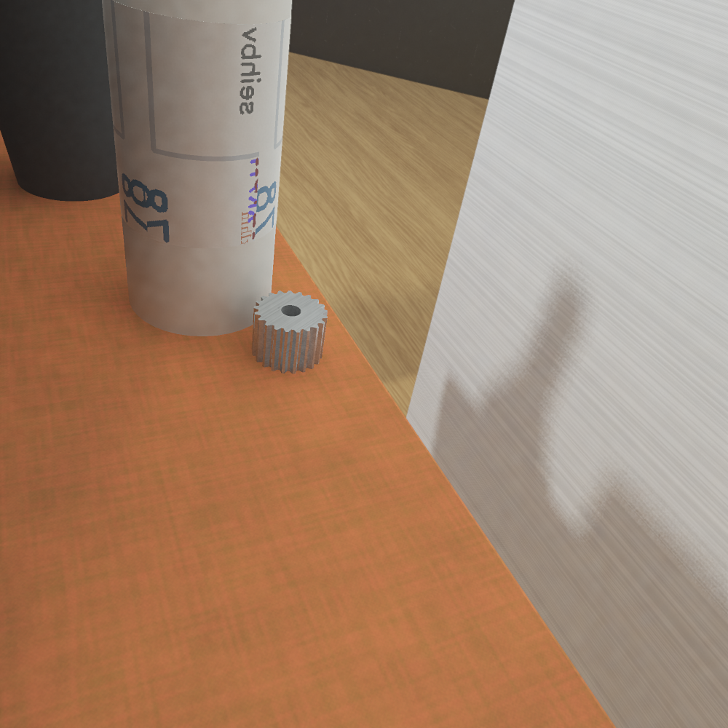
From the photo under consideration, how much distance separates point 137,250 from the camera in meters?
0.242

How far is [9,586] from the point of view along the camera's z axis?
165 millimetres

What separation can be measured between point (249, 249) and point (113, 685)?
153mm

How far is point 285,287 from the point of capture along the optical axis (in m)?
0.296

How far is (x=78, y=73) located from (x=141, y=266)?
0.112 meters

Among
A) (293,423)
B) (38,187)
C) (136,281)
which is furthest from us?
(38,187)

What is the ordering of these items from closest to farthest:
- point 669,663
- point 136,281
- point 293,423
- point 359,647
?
point 359,647, point 293,423, point 136,281, point 669,663

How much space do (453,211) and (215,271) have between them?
75.95 inches

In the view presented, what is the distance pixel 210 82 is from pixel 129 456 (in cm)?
12.0

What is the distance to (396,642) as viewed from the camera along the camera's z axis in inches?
6.67

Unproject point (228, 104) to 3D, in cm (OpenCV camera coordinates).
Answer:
(-4.3, -8.3, 20.6)

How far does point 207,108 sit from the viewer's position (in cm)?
20.4

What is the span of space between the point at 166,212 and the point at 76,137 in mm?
121

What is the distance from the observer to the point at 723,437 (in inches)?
19.92

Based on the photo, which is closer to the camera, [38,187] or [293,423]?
[293,423]

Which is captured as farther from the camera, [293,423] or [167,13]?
[293,423]

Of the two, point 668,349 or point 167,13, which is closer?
point 167,13

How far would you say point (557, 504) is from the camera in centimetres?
70.1

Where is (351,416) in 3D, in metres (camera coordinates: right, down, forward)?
(-0.005, 0.019, 0.235)

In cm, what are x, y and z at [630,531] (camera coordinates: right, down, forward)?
(25.3, 15.9, 61.0)

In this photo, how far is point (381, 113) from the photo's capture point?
109.45 inches

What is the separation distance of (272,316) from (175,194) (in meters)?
0.055

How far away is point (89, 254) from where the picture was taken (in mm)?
293
